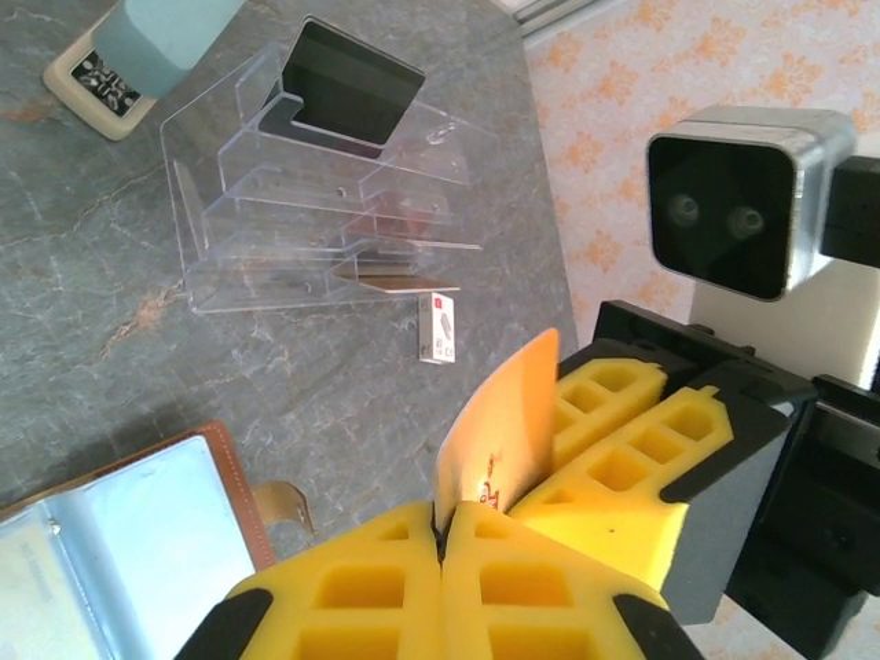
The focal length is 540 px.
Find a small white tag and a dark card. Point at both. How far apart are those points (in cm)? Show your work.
Small white tag: at (437, 329), depth ≈ 43.9 cm
Dark card: at (344, 91), depth ≈ 26.3 cm
Offset across the image ≈ 12.5 cm
Depth offset = 43.9 - 26.3 = 17.6 cm
Distance = √(offset across the image² + depth offset²) = √(12.5² + 17.6²) = 21.6 cm
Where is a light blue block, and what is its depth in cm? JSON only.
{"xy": [158, 33], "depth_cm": 22.2}
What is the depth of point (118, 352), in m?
0.25
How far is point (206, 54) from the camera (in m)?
0.32
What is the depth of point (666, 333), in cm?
16.6
